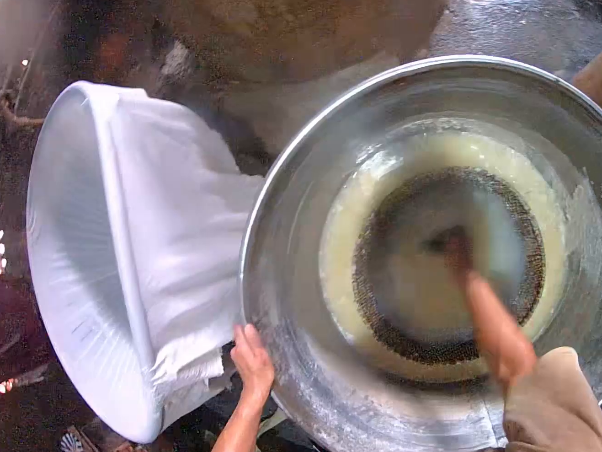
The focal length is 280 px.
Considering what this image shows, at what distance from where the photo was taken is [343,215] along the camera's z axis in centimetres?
78.7

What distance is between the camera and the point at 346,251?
78.4 cm

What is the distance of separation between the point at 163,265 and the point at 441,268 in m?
0.646

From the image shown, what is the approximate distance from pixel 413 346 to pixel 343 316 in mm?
218

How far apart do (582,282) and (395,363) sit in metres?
0.565

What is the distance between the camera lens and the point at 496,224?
0.622 metres

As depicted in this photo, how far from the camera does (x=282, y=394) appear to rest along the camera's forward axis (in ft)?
1.510

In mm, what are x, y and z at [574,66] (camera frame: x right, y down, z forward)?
(1206, -759, 658)

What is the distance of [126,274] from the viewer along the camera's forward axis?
1.090ft

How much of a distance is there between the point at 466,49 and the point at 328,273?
109.7 cm

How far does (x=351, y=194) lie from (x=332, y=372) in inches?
18.91

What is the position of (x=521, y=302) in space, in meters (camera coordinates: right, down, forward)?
(0.593, 0.218, 0.577)

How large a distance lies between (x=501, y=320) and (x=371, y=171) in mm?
519

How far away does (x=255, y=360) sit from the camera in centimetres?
42.7

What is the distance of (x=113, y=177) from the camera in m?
0.339

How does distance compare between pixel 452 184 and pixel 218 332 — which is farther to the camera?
pixel 452 184

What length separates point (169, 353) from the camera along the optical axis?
1.229 feet

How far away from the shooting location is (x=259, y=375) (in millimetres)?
423

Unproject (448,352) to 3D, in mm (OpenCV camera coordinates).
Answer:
(402, 364, 658)
